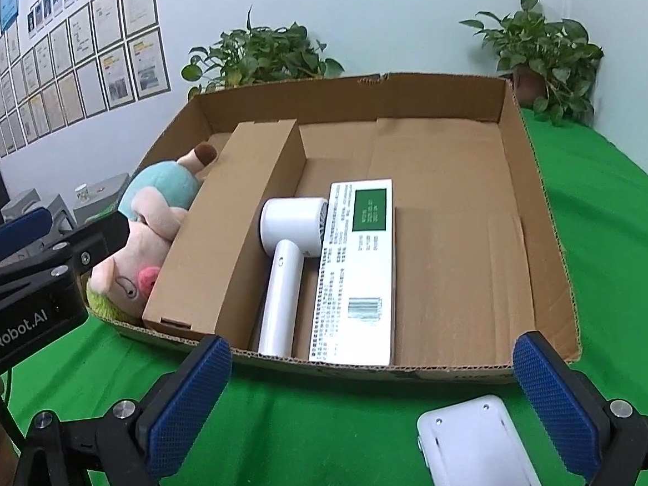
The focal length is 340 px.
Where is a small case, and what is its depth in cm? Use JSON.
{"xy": [482, 467], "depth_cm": 18.8}
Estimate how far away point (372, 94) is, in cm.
47.1
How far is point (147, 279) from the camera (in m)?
0.29
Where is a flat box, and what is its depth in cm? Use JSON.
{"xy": [365, 267], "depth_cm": 30.7}
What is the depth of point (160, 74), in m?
1.38
